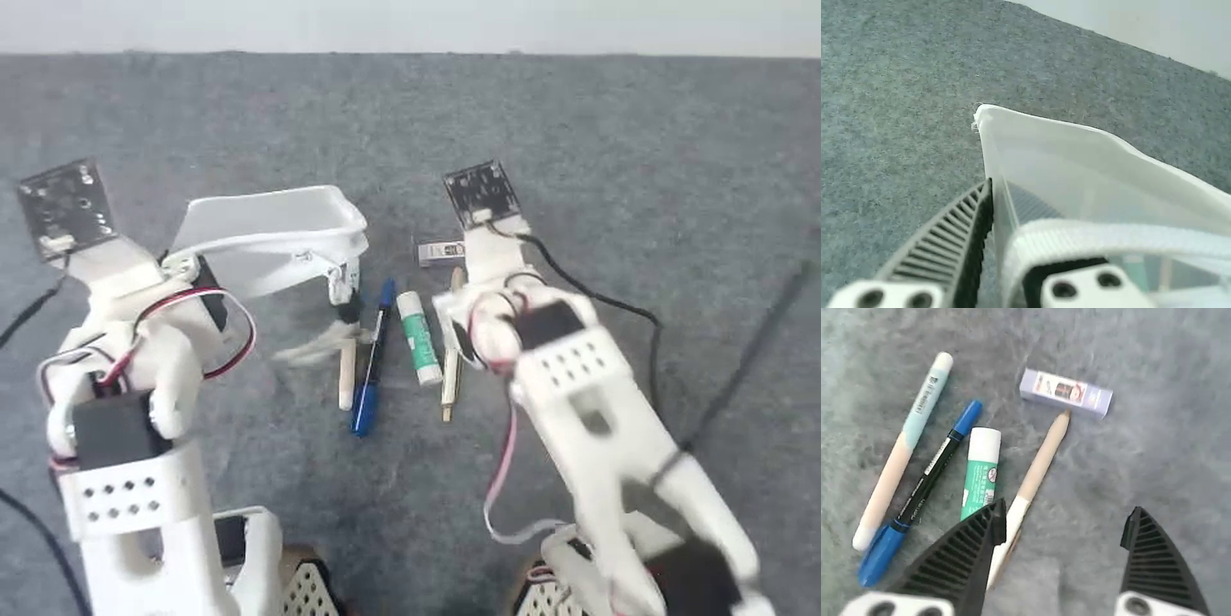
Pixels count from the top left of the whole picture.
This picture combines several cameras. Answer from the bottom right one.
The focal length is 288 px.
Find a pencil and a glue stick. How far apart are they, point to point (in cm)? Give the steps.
Pencil: at (1039, 463), depth ≈ 19.2 cm
Glue stick: at (982, 471), depth ≈ 18.2 cm
Gap across the image ≈ 3.7 cm
Depth gap = 19.2 - 18.2 = 1.0 cm
Straight-line distance = √(gap across the image² + depth gap²) = √(3.7² + 1.0²) = 3.8 cm
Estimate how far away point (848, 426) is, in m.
0.212
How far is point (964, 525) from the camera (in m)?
0.109
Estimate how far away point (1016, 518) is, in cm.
18.6
